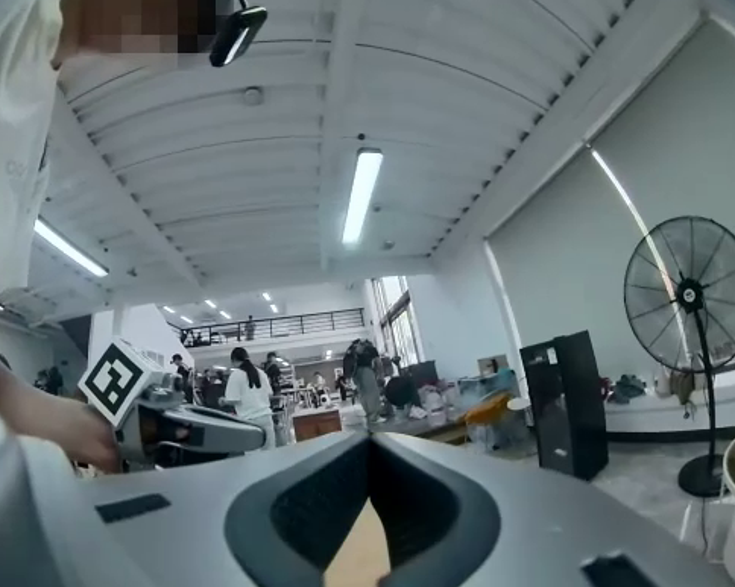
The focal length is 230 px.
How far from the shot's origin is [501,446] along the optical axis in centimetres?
200.2

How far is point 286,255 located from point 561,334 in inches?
145.89

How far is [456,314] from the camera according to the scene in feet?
11.981

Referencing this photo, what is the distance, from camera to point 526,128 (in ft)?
5.694

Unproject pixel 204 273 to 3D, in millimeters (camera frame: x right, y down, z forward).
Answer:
(-2603, -349, 3184)

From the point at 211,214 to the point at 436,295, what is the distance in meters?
3.764

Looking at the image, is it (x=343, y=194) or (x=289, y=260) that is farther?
(x=289, y=260)

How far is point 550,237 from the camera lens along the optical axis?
2064 mm

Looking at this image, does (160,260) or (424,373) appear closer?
(160,260)

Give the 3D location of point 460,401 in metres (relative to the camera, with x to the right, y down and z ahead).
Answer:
(1.453, 1.655, 3.135)

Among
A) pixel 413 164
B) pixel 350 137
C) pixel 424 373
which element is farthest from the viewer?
pixel 424 373

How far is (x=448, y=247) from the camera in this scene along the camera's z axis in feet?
11.827

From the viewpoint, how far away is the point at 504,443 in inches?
79.68

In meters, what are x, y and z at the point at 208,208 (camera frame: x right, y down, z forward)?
(-1.676, -0.926, 2.072)

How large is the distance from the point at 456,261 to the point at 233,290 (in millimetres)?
3594

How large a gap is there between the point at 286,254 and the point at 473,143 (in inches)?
108.56

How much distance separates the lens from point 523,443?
1.902 metres

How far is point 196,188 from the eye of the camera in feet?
5.909

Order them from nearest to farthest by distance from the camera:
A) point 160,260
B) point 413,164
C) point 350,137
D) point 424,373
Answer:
point 350,137 → point 413,164 → point 160,260 → point 424,373

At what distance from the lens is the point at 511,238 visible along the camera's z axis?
2.620 meters

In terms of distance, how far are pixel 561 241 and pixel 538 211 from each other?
0.455 metres

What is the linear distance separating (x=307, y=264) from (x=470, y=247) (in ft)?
8.342
